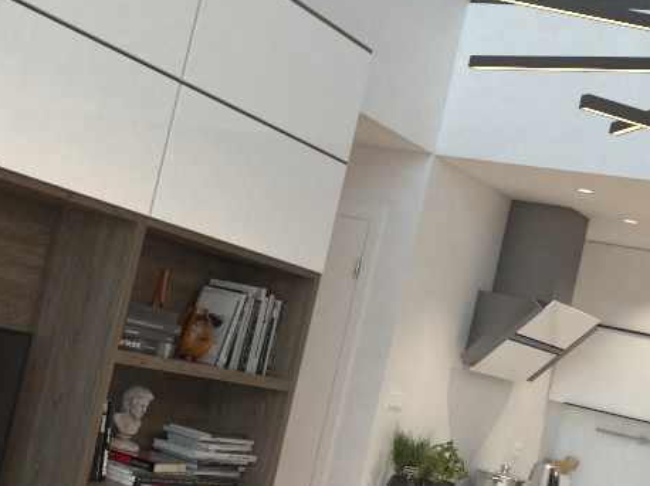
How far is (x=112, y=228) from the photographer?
349 centimetres

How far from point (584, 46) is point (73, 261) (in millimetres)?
2752

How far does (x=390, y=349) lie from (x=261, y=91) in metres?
2.06

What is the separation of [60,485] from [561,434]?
474 cm

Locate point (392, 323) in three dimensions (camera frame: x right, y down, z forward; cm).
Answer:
(29, 36, 562)

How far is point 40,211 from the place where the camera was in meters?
3.55

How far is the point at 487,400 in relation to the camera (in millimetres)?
6636

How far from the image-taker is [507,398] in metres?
6.87

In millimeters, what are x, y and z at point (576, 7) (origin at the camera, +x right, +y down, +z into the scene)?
(481, -453, 2488)

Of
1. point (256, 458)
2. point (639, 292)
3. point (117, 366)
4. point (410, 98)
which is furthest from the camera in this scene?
point (639, 292)

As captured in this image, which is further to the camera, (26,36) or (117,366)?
(117,366)

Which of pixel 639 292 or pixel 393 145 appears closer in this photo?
pixel 393 145

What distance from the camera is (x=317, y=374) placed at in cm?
575

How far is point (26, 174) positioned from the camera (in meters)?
3.02

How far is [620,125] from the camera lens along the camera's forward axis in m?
2.96

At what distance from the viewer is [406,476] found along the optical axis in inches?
223

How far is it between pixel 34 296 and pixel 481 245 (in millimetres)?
3130

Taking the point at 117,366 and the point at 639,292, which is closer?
the point at 117,366

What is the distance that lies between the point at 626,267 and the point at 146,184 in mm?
4464

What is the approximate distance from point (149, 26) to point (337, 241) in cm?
261

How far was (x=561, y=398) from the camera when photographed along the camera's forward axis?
289 inches

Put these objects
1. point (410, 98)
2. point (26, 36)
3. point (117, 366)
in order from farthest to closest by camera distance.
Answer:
point (410, 98), point (117, 366), point (26, 36)

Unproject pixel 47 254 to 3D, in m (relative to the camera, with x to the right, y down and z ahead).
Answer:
(-0.80, 0.03, 3.59)
